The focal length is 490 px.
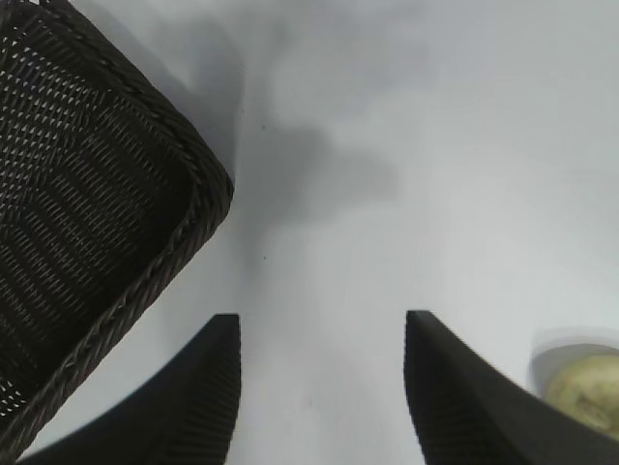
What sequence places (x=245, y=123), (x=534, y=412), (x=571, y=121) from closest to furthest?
(x=534, y=412) → (x=571, y=121) → (x=245, y=123)

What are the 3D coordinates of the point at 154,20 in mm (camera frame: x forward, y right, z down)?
(377, -119, -151)

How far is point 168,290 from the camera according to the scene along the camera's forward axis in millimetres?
352

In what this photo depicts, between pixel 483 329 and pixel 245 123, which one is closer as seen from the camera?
pixel 483 329

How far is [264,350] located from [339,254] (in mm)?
82

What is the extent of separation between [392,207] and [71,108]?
237 mm

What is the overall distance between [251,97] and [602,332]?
26.4 cm

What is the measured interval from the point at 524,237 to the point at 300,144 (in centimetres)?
15.4

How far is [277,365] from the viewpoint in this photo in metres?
0.328

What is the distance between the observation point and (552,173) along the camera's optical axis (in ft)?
0.975

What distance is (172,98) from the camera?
36.7 cm

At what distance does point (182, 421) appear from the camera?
7.7 cm

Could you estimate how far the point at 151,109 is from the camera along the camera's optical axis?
1.025 ft

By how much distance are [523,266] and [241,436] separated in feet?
0.688

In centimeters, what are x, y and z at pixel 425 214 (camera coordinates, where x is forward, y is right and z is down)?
(31.4, 7.1, -0.4)

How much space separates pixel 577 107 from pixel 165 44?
11.21 inches

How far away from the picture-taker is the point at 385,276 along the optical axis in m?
0.317

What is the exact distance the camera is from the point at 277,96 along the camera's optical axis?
34.6 cm

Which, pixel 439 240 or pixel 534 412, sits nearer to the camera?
pixel 534 412

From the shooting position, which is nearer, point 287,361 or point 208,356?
point 208,356

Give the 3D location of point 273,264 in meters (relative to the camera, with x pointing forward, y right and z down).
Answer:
(0.336, -0.027, 0.029)

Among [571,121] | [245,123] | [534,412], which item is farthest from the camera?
[245,123]

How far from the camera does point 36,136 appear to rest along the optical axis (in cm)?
35.3
